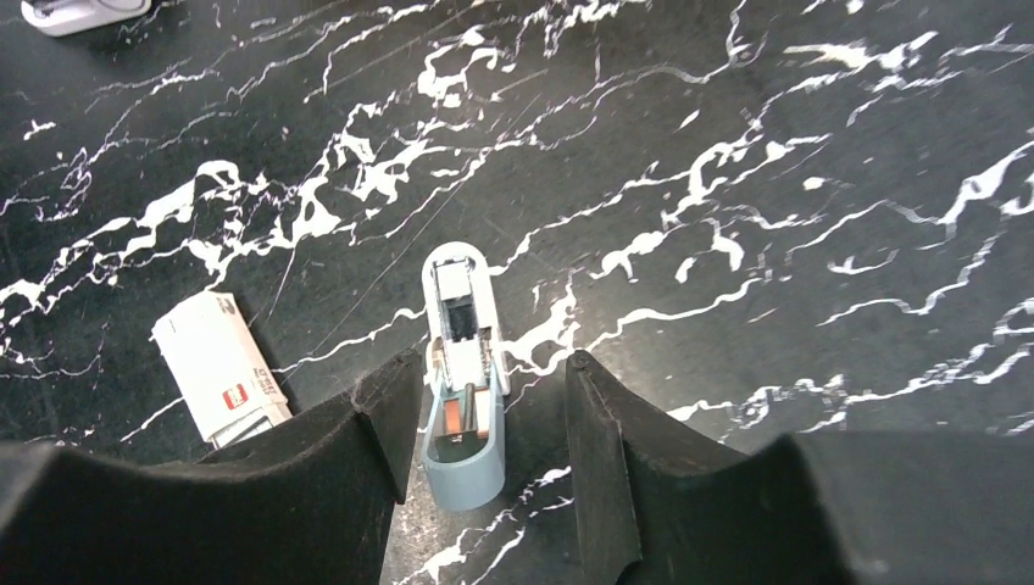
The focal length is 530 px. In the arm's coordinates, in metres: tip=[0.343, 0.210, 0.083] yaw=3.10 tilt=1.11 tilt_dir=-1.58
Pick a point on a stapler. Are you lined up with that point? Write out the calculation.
Stapler: pixel (462, 366)
Where the gripper would land if it went straight down: (506, 378)
Offset right in the image ≈ -0.016 m
Offset up in the image ≈ 0.004 m
Image right, in the arm's axes = (cos(yaw), sin(yaw)) = (cos(3.10), sin(3.10)) = (-0.999, 0.042)
Image up, in the arm's axes = (-sin(yaw), cos(yaw)) = (-0.042, -0.999)
Move = offset right × image right + offset up × image up = -0.016 × (-0.999, 0.042) + 0.004 × (-0.042, -0.999) = (0.016, -0.005) m
Target = tip + move = (0.343, 0.210) + (0.016, -0.005) = (0.359, 0.205) m
Distance to move = √(0.016² + (-0.005)²) = 0.017 m
Lined up (within 0.02 m)? 0.017 < 0.02, so yes
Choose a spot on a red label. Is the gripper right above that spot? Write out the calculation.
Red label: pixel (235, 396)
Where the gripper would land if it went straight down: (506, 378)
Offset right in the image ≈ -0.105 m
Offset up in the image ≈ -0.006 m
Image right, in the arm's axes = (cos(yaw), sin(yaw)) = (cos(3.10), sin(3.10)) = (-0.999, 0.042)
Image up, in the arm's axes = (-sin(yaw), cos(yaw)) = (-0.042, -0.999)
Move = offset right × image right + offset up × image up = -0.105 × (-0.999, 0.042) + (-0.006) × (-0.042, -0.999) = (0.105, 0.002) m
Target = tip + move = (0.343, 0.210) + (0.105, 0.002) = (0.448, 0.212) m
Distance to move = √(0.105² + 0.002²) = 0.105 m
Lined up (within 0.02 m)? 0.105 ≥ 0.02, so no
